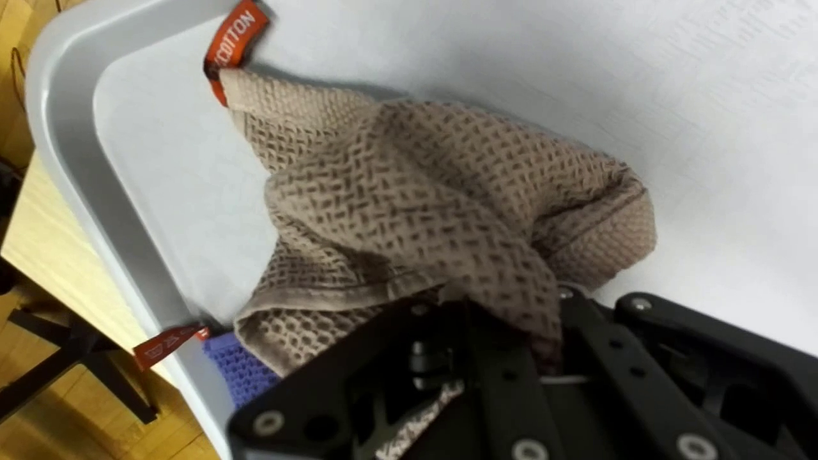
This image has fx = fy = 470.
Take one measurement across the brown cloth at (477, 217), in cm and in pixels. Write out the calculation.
True size ≈ 12.6 cm
Endpoints: (272, 222), (652, 213)
Size in the image = √((652 - 272)² + (222 - 213)²) = 380 px
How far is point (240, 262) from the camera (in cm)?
23.2
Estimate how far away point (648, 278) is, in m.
0.185
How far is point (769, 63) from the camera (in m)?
0.147
